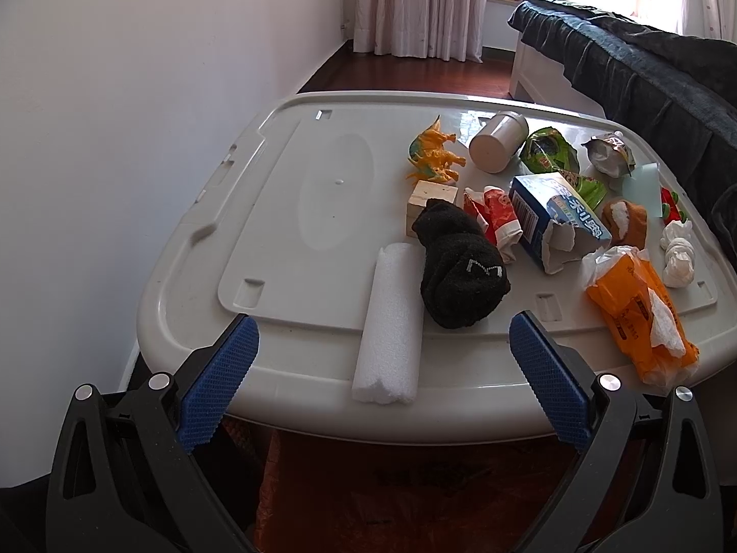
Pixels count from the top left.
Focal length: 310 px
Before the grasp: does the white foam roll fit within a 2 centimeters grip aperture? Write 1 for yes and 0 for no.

0

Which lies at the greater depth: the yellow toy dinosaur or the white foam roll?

the yellow toy dinosaur

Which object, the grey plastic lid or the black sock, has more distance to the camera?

the grey plastic lid

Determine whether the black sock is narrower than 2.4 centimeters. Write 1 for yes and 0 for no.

0

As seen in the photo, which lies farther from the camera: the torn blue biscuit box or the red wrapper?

the red wrapper

